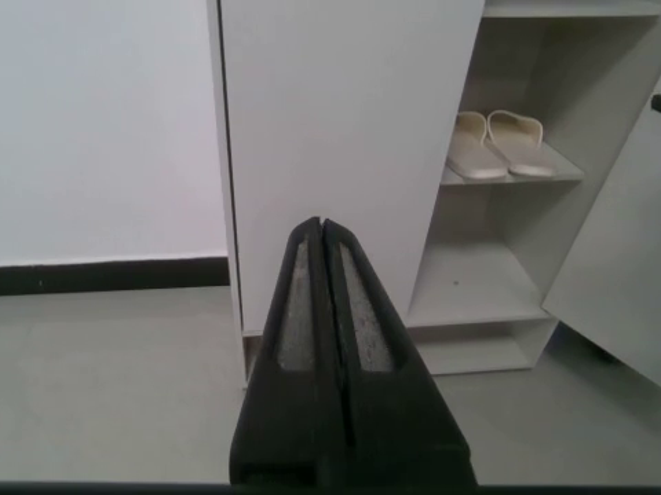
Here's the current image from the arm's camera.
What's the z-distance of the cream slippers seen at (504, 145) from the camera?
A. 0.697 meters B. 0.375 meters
A. 0.697 meters
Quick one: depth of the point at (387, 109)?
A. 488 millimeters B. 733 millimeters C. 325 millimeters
A. 488 millimeters
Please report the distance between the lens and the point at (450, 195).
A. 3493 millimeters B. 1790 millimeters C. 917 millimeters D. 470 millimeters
C. 917 millimeters
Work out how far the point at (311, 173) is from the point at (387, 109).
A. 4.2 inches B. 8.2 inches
A. 4.2 inches
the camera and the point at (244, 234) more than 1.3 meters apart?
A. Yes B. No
B. No
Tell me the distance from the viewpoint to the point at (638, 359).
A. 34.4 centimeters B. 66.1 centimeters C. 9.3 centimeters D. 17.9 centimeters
B. 66.1 centimeters
